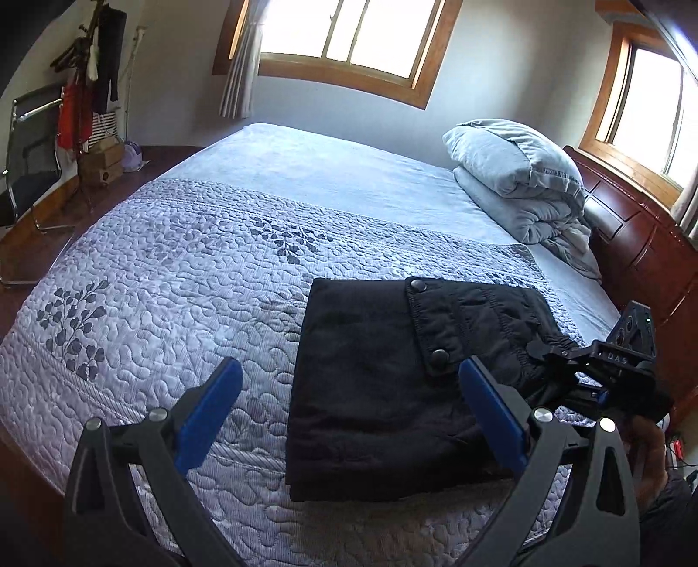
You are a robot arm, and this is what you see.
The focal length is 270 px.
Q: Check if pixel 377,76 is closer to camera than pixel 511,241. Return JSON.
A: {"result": false}
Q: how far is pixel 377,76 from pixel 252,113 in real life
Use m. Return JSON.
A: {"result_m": 0.98}
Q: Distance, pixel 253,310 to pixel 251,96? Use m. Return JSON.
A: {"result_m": 1.90}
